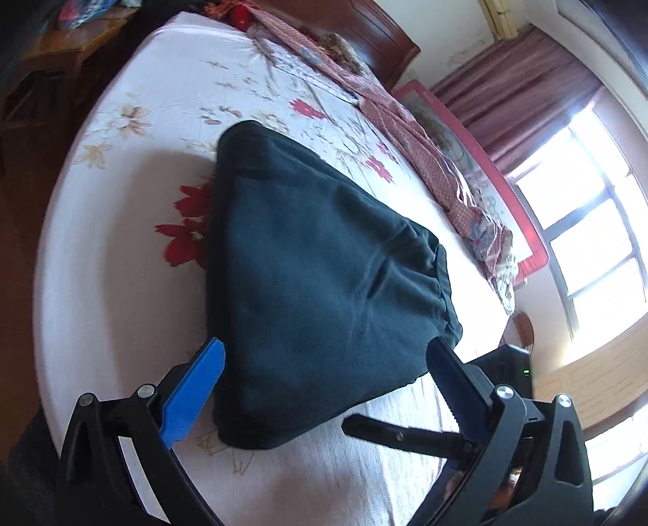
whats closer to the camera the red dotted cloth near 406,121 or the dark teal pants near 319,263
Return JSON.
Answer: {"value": "dark teal pants"}
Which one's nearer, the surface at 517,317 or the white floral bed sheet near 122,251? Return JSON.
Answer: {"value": "white floral bed sheet near 122,251"}
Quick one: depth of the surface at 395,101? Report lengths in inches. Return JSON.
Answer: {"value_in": 37.0}
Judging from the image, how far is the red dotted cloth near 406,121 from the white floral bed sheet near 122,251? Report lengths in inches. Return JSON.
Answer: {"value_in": 47.2}
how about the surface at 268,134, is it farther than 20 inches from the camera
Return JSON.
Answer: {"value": false}
